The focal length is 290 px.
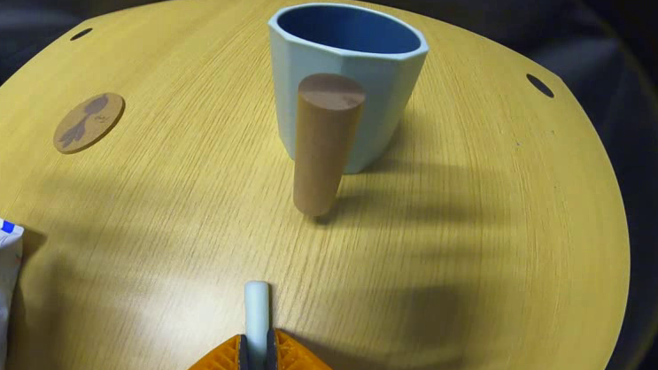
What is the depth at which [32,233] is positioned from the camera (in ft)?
0.428

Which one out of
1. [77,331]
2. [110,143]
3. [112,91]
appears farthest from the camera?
[112,91]

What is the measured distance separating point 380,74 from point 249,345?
16.0 cm

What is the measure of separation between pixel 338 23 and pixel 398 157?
11.2cm

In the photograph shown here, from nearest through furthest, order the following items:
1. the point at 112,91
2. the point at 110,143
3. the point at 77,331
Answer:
the point at 77,331 < the point at 110,143 < the point at 112,91

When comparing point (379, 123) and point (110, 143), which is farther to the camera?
point (110, 143)

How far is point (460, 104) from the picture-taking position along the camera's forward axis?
0.256 meters

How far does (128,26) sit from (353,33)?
442mm

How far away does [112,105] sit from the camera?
207 millimetres

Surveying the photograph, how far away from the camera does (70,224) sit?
0.143 m

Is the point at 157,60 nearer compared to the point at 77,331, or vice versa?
the point at 77,331

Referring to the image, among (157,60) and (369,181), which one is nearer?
(369,181)

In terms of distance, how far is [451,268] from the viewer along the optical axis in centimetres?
16.4

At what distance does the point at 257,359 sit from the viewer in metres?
0.113

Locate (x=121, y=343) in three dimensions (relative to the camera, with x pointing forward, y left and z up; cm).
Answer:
(10.9, 11.9, -10.7)

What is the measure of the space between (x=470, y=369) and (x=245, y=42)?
39.7 centimetres

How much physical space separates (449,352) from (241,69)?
31.0cm

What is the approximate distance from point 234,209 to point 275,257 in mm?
44

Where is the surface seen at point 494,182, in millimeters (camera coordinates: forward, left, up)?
(207, -139, 7)

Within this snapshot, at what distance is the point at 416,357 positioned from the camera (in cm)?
13.3

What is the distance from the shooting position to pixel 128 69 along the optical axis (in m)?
0.247

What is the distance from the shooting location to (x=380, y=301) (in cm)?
14.8

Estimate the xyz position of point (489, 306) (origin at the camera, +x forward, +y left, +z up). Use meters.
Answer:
(0.154, -0.116, -0.084)
